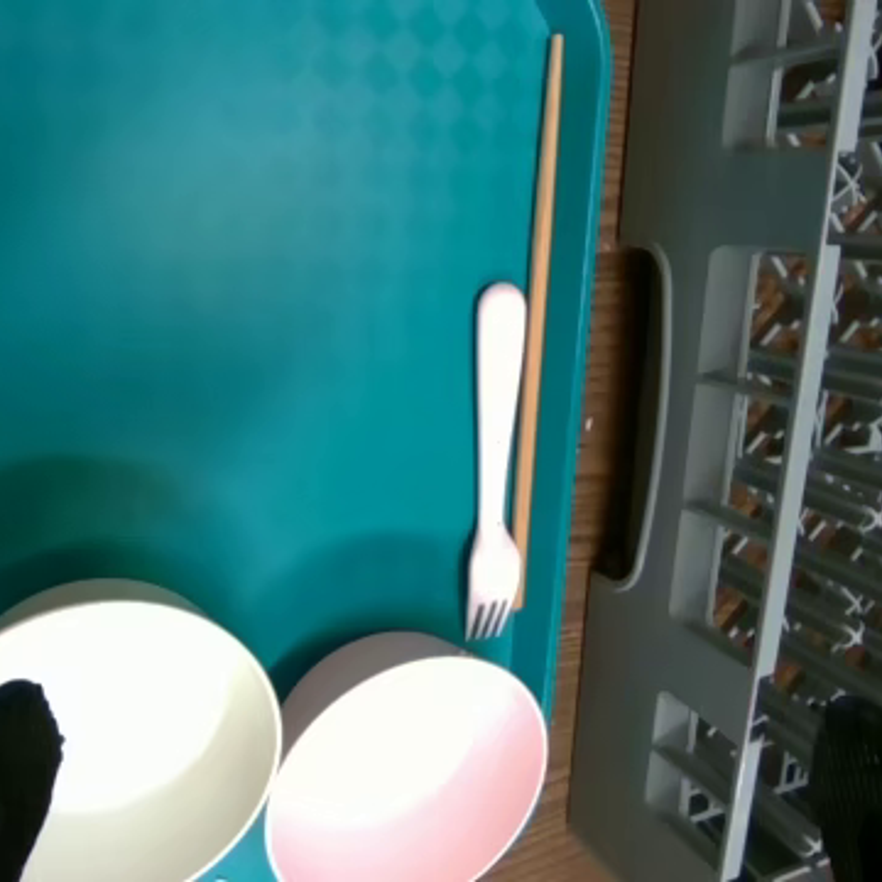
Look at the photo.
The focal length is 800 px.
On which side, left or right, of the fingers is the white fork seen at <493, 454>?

right

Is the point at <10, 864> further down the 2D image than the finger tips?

yes

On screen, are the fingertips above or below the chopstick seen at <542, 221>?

below

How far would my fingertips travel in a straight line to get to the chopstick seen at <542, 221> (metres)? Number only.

0.260

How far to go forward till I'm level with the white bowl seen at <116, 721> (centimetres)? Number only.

15.4

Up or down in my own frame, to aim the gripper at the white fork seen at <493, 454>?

down

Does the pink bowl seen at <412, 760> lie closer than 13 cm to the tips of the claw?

no

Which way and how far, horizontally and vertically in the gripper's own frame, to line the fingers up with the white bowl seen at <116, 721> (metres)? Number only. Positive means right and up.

[-0.122, -0.157]

